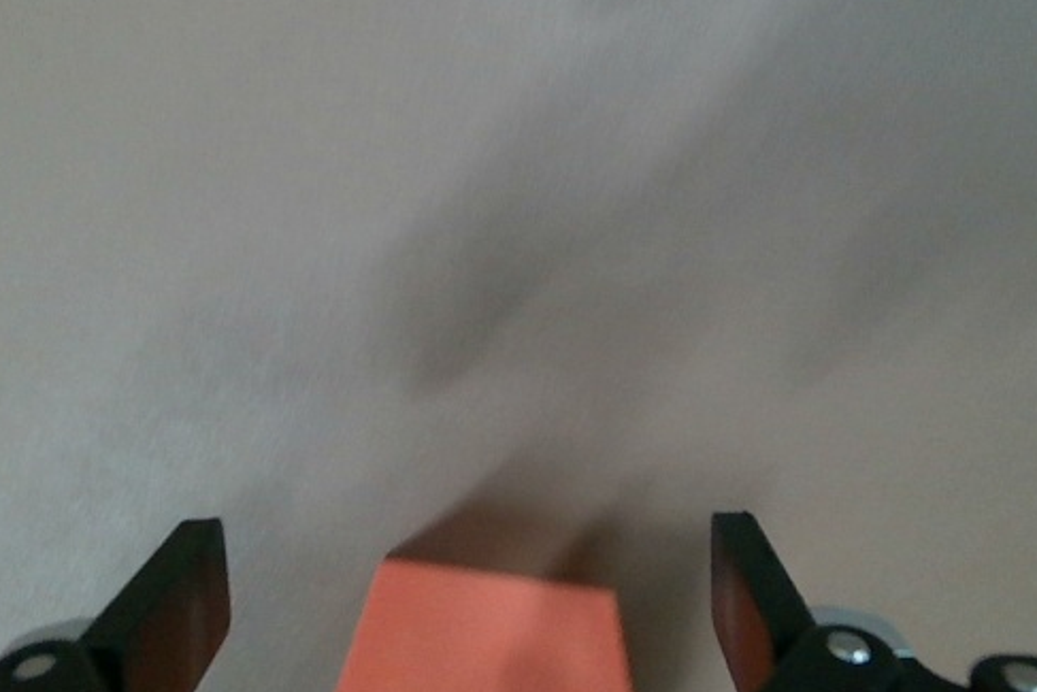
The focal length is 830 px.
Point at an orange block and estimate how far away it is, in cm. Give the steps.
Pixel: (463, 650)
Endpoints: (354, 647), (622, 647)
Size in pixels = 622 − 354 = 268 px
Real size ≈ 6.1 cm
Depth = focal length × real size / size in pixels = 830 × 6.1 / 268 = 18.9 cm
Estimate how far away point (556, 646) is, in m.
0.186
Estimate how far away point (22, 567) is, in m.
0.217
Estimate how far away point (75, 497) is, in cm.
21.5
